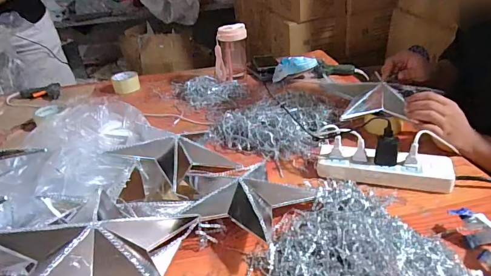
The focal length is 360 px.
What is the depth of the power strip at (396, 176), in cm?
63.6
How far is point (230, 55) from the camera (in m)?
1.035
